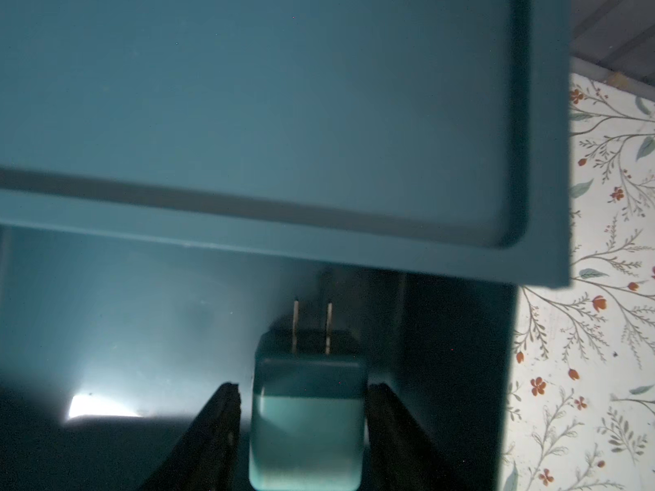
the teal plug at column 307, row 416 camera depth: 8.8 cm
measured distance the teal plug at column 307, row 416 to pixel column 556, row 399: 32.6 cm
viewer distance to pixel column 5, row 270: 10.7 cm
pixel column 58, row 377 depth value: 11.0 cm
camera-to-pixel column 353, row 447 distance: 9.0 cm
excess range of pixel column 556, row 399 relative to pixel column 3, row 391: 18.8 cm
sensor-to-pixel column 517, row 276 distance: 5.7 cm
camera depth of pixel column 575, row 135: 32.0 cm
